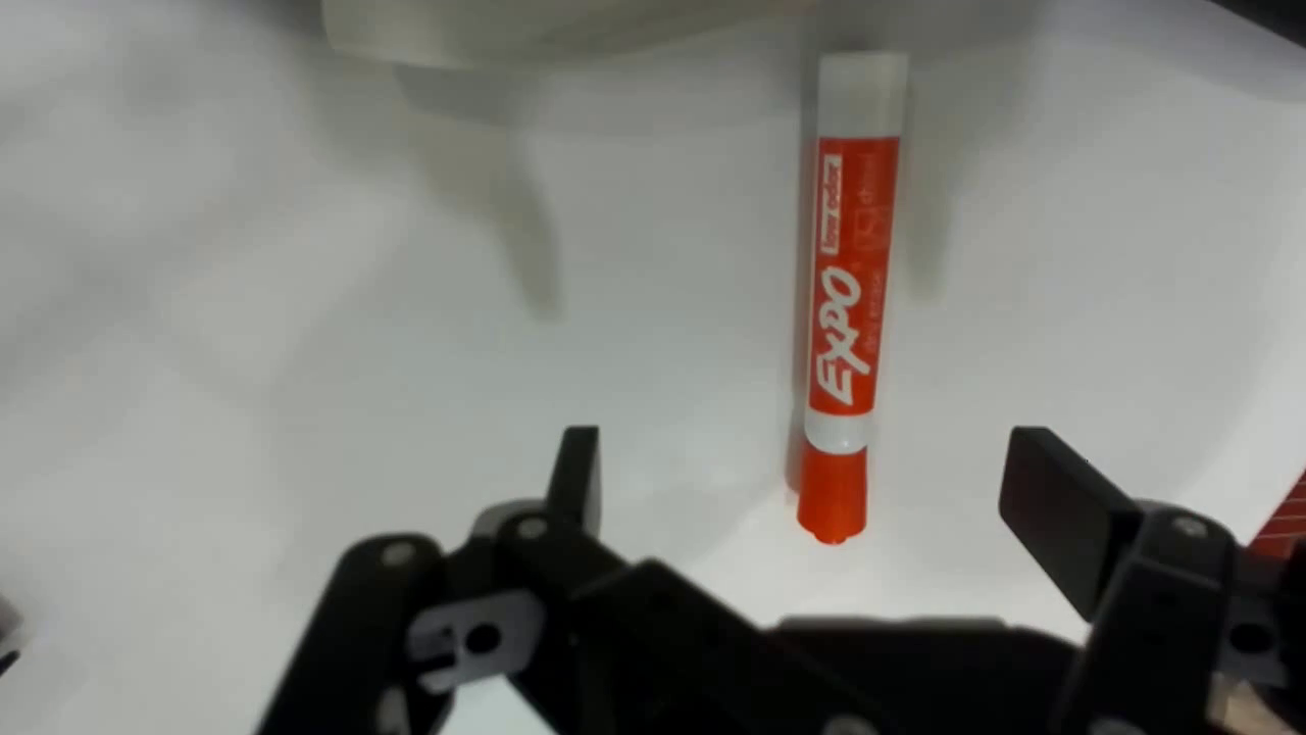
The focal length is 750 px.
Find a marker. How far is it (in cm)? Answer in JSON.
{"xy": [863, 78], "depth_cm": 15.7}
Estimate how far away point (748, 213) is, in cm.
17.6
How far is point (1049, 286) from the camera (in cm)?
18.8
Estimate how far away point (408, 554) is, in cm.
10.7
